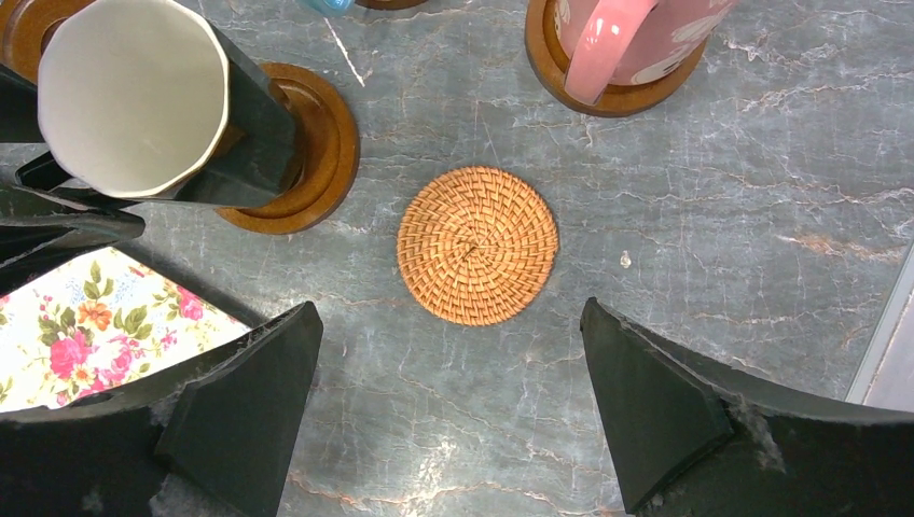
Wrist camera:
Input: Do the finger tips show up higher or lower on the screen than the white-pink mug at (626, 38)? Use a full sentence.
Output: In the picture, the finger tips appear lower than the white-pink mug at (626, 38).
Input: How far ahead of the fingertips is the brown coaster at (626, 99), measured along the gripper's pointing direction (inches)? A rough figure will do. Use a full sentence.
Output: The gripper's remaining advance to be level with the brown coaster at (626, 99) is 7 in.
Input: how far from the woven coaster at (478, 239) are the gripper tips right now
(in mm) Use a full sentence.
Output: The distance from the fingertips to the woven coaster at (478, 239) is 144 mm.
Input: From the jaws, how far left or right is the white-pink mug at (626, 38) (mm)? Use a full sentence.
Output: I need to move sideways to line up with the white-pink mug at (626, 38), and the move is 67 mm right.
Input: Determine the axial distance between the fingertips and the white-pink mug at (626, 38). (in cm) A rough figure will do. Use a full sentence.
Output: Along the tool axis, the white-pink mug at (626, 38) sits beyond the tool tip by 10 cm.
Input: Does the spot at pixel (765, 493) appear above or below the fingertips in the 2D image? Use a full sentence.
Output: The spot at pixel (765, 493) appears below the fingertips in the 2D image.
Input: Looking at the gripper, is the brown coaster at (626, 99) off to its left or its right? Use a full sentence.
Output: To grasp the brown coaster at (626, 99), the jaws have to slide right.
